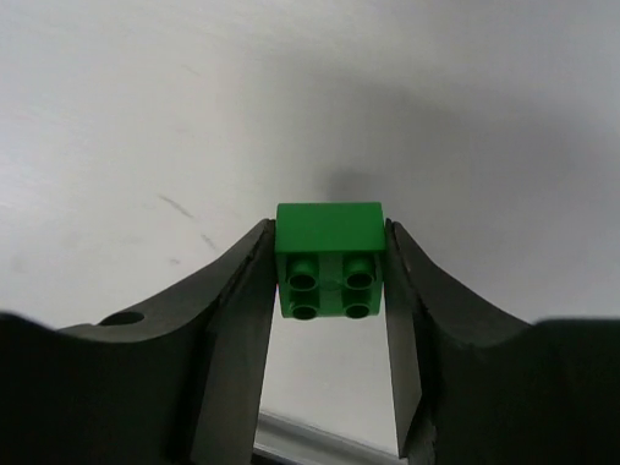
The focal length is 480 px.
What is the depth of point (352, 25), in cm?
15.3
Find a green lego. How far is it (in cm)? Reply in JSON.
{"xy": [329, 244], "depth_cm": 13.4}
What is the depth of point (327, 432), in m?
0.307
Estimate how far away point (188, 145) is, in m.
0.191
